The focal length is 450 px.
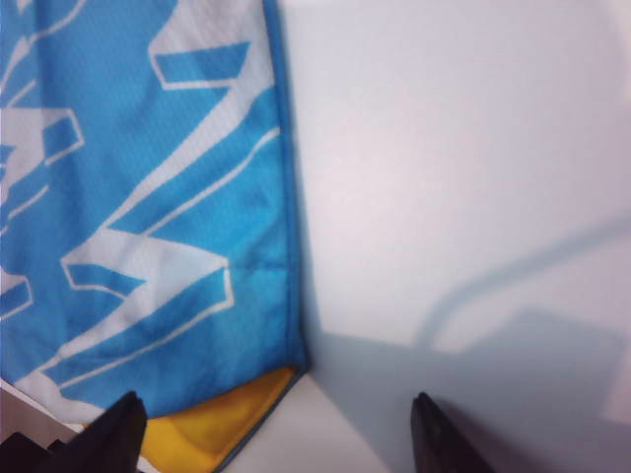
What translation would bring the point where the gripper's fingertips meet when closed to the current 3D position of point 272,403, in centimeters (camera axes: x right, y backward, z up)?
(-0.5, -3.7, -1.3)

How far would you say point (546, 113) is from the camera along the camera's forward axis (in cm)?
8.6

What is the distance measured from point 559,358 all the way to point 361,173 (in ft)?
0.192

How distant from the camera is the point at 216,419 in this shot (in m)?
0.143

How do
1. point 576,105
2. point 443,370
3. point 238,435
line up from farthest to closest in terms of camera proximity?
point 238,435
point 443,370
point 576,105

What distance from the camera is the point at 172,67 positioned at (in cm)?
13.3

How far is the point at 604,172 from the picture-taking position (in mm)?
83

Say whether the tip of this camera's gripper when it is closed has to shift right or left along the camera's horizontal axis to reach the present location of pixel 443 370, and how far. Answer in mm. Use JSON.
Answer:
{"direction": "right", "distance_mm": 38}

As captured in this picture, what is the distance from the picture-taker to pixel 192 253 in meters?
0.141

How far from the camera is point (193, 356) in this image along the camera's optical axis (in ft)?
0.464

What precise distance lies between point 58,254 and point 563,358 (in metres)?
0.182

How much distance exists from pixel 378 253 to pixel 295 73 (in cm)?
5.0

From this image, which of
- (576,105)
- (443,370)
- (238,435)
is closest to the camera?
(576,105)

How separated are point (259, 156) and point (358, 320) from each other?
0.168 feet

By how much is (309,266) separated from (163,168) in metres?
0.059

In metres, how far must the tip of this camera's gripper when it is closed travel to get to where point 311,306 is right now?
0.034

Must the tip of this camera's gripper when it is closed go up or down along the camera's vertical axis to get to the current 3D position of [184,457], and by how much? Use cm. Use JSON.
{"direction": "down", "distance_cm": 4.0}

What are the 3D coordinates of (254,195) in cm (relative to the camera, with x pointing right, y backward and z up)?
(-1.8, -12.5, 1.1)

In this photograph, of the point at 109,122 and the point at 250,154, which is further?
the point at 109,122

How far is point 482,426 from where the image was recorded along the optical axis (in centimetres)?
10.4

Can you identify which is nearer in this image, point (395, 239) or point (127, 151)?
point (395, 239)

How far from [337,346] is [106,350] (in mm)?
102

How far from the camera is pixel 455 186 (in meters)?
0.097

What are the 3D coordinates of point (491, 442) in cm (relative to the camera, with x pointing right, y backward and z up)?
(3.9, -10.4, -4.8)

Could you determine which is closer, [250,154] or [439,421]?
[439,421]

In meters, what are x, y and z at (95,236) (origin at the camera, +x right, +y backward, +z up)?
(-0.085, -0.169, -0.001)

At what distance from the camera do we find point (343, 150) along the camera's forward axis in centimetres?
11.0
